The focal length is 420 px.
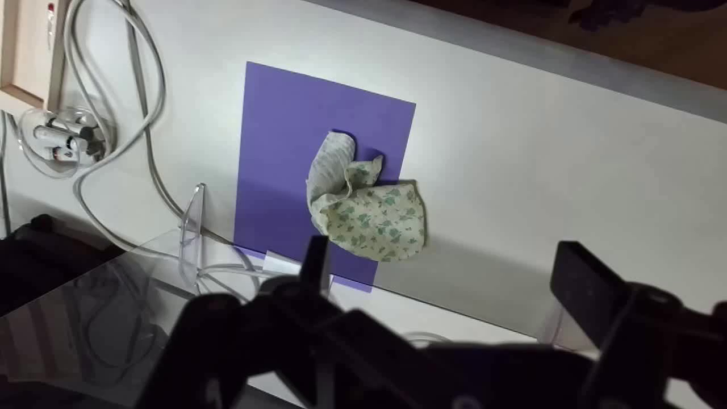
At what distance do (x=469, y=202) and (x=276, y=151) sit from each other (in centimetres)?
30.5

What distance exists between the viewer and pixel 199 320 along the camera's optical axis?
3.96 inches

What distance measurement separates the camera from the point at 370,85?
1.907ft

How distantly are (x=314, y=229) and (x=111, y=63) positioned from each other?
419mm

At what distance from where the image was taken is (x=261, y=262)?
737mm

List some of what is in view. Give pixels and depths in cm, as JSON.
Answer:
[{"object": "purple sheet", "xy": [278, 141], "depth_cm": 64.6}]

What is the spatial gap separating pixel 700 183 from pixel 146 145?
81.8cm

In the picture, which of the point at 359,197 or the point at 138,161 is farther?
the point at 138,161

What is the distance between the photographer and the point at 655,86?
50.4cm

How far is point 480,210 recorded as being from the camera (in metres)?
0.609

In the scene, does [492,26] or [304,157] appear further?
[304,157]

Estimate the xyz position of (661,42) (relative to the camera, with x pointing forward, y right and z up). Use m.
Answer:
(0.507, 0.360, 0.200)

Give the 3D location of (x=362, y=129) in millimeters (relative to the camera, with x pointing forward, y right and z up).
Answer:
(607, -6, 112)

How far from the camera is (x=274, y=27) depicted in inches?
22.98

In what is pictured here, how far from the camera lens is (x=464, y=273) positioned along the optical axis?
65.1 cm

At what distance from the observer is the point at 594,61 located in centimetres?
51.0

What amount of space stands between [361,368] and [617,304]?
8.5 cm
